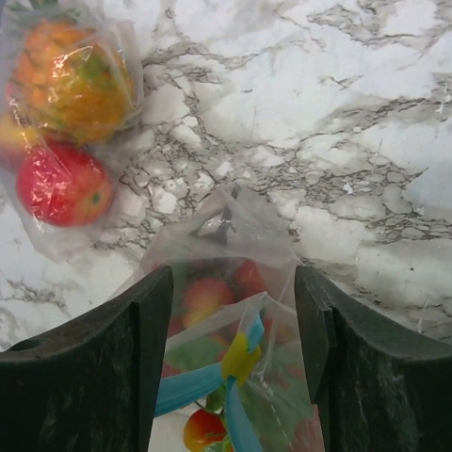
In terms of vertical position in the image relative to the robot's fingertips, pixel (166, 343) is further down.
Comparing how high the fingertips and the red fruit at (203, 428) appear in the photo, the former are higher.
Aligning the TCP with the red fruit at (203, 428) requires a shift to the left.
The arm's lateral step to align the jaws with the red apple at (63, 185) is 15.5 centimetres left.
